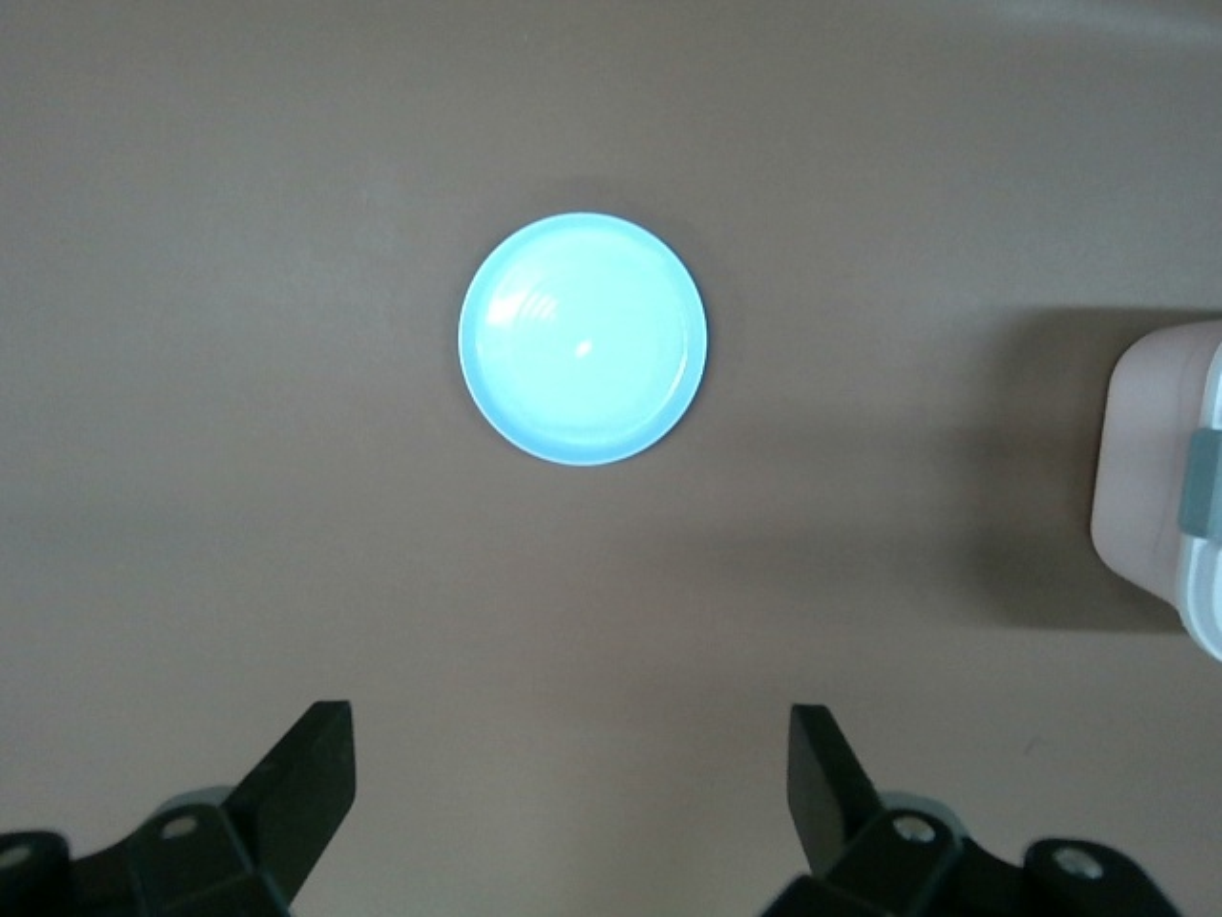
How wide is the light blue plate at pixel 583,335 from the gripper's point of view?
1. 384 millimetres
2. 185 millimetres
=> 2
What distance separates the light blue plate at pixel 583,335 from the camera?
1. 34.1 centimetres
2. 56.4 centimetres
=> 2
